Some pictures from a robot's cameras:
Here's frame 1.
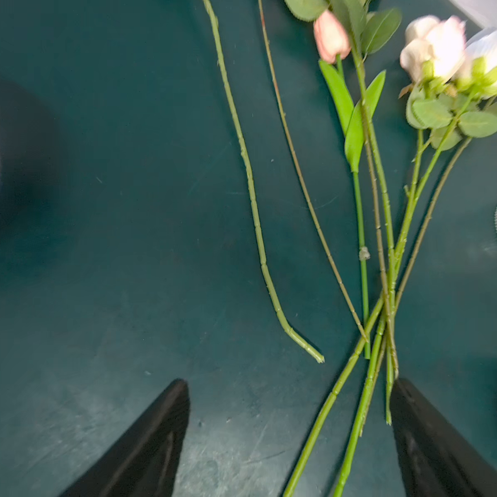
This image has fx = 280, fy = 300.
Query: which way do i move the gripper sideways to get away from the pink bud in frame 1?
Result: Left.
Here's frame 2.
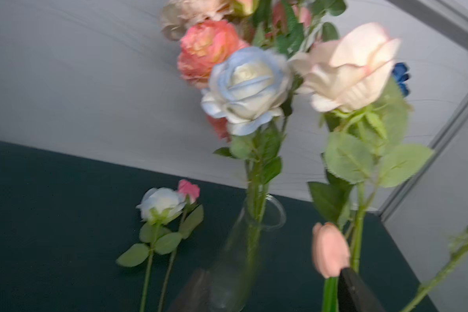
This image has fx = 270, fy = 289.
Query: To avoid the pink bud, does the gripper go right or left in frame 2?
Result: Left.
